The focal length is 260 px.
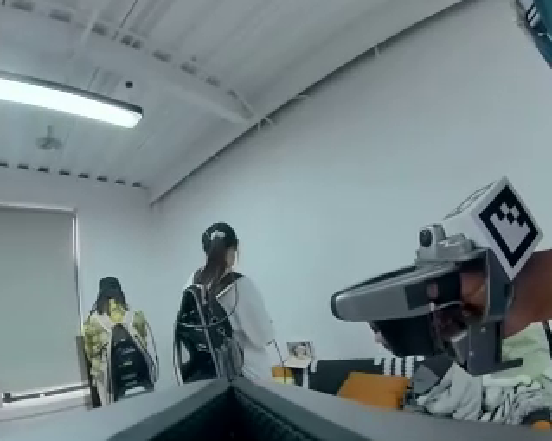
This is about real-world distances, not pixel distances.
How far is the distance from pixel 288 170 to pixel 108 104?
137.2 cm

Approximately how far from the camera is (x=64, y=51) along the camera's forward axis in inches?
42.45

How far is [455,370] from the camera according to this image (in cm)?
114.3

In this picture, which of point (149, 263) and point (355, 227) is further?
point (149, 263)

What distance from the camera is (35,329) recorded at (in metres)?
1.878

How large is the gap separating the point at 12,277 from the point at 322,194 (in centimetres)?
312.7

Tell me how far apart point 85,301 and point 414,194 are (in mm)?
3240

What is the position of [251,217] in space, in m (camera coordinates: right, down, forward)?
(-0.208, -0.032, 2.285)

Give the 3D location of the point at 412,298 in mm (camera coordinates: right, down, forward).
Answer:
(117, 63, 210)

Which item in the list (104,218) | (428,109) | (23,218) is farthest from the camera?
(104,218)

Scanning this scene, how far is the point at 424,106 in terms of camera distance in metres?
1.524

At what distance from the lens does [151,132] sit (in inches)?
89.13

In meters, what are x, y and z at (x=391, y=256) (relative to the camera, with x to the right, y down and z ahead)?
(0.729, 0.215, 1.611)

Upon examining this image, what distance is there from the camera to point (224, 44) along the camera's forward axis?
159.1cm

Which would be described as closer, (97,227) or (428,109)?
(428,109)

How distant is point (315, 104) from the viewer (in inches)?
77.13

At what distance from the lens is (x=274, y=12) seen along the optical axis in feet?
4.744

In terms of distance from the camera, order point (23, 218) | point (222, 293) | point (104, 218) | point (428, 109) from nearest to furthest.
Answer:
point (222, 293) → point (428, 109) → point (23, 218) → point (104, 218)

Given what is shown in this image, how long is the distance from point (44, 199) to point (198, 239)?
6.038 feet

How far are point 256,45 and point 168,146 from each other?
139.3 centimetres

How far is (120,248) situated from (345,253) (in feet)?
8.543

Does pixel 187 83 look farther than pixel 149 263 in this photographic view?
No

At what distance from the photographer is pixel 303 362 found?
6.060 ft
